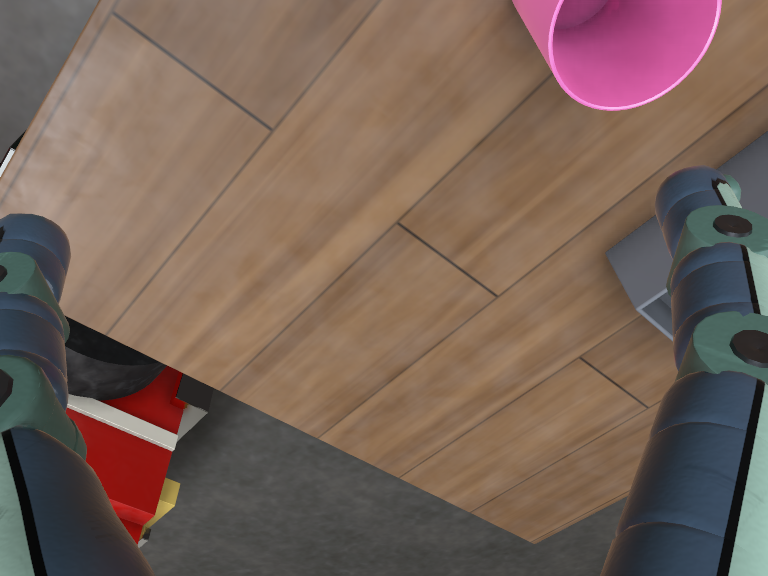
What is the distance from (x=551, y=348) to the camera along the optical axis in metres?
0.63

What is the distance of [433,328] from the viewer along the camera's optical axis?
604 mm

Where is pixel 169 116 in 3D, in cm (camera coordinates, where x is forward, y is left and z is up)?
(45.5, 16.1, 12.9)

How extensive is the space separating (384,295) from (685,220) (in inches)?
19.63

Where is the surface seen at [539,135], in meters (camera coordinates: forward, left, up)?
(0.477, -0.122, 0.120)

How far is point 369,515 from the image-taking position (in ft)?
8.06

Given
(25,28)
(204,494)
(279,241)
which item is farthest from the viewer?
(204,494)

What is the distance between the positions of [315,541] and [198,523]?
49.0 cm

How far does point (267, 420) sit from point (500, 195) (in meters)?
1.70

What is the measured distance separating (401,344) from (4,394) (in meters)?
0.56

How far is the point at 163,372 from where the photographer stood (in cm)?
151.6

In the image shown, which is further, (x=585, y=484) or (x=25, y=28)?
(x=25, y=28)

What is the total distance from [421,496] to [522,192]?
81.81 inches

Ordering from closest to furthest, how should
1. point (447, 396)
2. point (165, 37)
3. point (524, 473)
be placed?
point (165, 37) < point (447, 396) < point (524, 473)

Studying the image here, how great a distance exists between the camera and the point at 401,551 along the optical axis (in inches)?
104.36

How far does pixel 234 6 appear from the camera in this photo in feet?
1.34

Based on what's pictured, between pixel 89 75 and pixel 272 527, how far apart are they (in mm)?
2356

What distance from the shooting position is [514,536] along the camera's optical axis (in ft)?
8.55

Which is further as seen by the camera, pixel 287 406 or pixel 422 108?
pixel 287 406

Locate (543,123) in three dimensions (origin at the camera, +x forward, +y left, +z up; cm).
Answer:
(47.0, -12.4, 12.7)

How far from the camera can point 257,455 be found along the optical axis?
217.5 cm

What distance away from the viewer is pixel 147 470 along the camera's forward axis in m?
1.32
